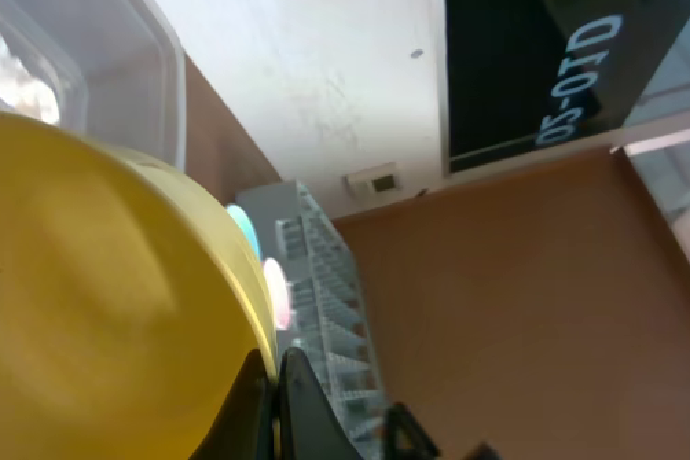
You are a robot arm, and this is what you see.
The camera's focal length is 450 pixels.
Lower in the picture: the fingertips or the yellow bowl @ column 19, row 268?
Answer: the fingertips
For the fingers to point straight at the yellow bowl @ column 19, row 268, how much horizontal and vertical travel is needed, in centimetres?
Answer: left 7.5 and up 0.1
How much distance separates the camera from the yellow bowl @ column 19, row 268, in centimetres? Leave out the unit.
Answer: 12.9
